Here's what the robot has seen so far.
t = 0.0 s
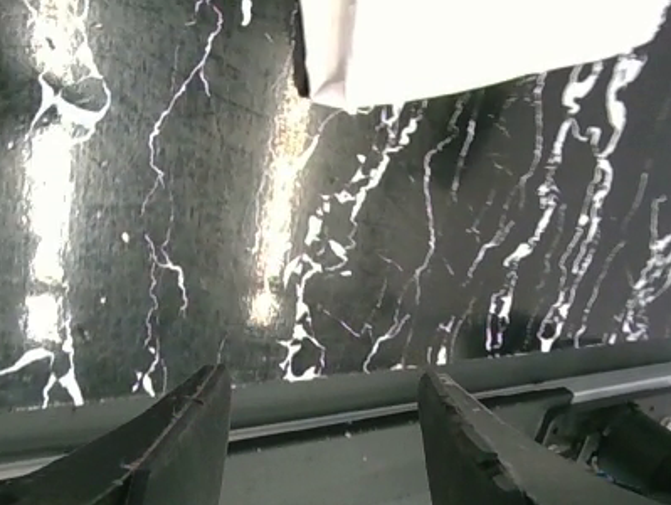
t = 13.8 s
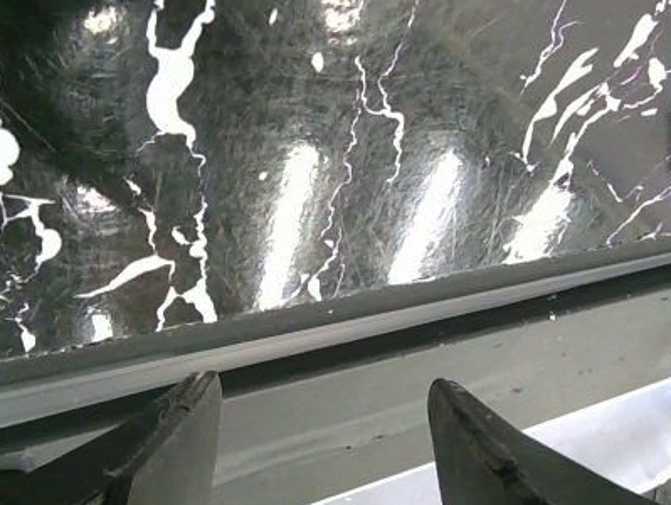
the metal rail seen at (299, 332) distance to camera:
22.1cm.
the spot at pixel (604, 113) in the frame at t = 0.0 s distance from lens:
41.8cm.
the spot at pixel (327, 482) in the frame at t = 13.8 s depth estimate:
31.3cm.
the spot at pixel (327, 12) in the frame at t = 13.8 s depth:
13.1cm.
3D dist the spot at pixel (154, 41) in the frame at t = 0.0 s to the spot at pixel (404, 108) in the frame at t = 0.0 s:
12.9cm.
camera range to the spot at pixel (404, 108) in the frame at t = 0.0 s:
33.4cm.
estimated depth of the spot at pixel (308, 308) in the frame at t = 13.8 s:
20.9cm.
